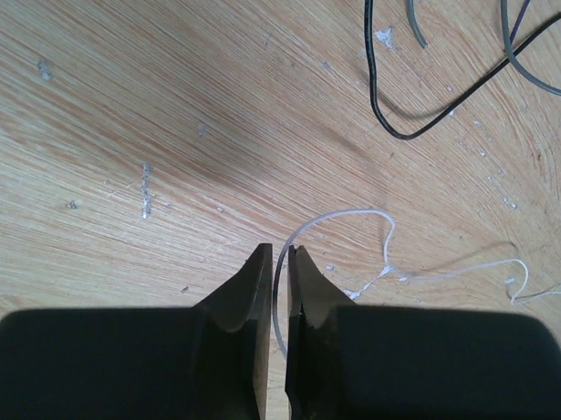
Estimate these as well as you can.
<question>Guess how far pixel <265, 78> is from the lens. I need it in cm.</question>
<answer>14.9 cm</answer>
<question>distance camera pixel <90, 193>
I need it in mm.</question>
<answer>141 mm</answer>
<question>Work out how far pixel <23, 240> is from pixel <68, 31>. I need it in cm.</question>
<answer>8.1 cm</answer>
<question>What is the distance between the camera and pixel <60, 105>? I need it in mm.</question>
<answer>122 mm</answer>
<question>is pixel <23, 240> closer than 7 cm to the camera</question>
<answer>no</answer>
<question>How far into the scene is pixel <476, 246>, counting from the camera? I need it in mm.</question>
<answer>289 mm</answer>
